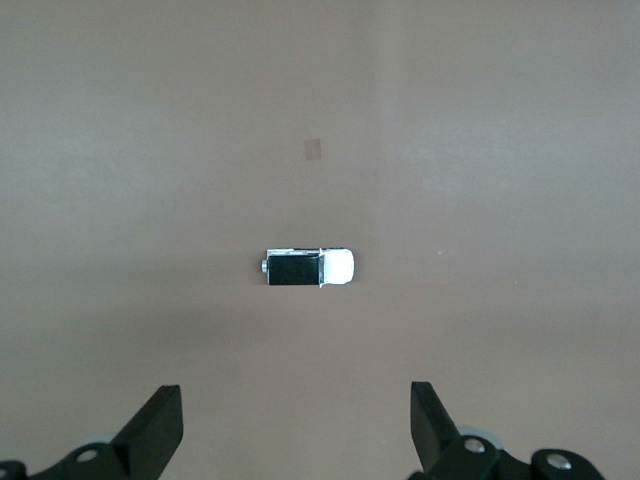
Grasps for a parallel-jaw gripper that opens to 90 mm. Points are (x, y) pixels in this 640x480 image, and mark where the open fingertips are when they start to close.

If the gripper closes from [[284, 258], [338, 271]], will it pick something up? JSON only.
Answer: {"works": false, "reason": "too_narrow"}

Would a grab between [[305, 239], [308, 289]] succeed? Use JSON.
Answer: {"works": true}

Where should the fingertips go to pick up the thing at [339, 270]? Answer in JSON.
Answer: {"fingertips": [[308, 242], [308, 286]]}

